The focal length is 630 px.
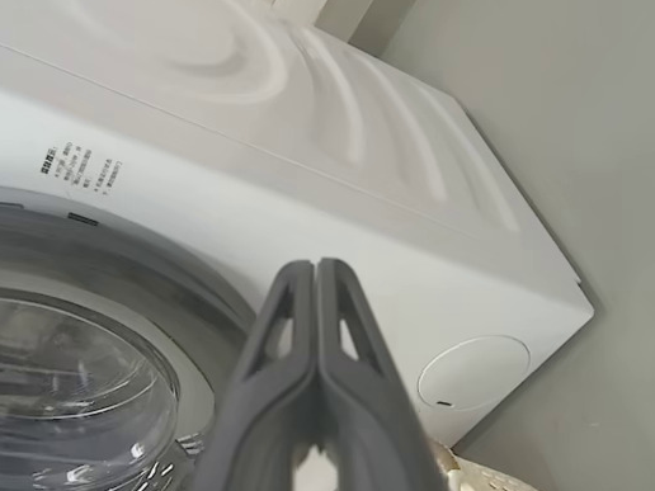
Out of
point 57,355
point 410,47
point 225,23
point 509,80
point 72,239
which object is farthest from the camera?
point 410,47

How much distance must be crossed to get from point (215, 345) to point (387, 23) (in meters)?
0.936

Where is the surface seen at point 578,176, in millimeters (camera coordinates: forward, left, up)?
(713, -283, 77)

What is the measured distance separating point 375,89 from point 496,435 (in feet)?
1.410

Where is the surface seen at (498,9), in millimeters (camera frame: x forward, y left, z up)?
(964, -265, 366)

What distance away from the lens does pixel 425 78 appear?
111.2 centimetres

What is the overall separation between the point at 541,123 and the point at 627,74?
12.5 centimetres

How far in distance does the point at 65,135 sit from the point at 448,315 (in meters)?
0.343

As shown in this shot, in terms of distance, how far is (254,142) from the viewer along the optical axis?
1.676 ft

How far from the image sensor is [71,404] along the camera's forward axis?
587 mm

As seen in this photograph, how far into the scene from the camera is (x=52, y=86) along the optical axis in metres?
0.414

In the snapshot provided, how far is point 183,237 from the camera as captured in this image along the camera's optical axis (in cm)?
45.2

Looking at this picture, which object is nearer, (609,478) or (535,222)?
(609,478)

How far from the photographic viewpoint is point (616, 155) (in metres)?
0.671

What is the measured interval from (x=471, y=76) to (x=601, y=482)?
0.624 meters

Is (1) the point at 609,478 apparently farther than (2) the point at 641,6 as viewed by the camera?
No

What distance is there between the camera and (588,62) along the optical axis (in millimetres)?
754

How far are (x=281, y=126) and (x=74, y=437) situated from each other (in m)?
0.373

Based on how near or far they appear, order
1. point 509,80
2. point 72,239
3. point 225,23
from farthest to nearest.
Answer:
point 509,80 > point 225,23 > point 72,239

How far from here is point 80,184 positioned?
1.362ft

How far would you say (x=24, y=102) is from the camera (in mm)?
389

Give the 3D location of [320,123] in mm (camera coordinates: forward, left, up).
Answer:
(607, 7, 119)
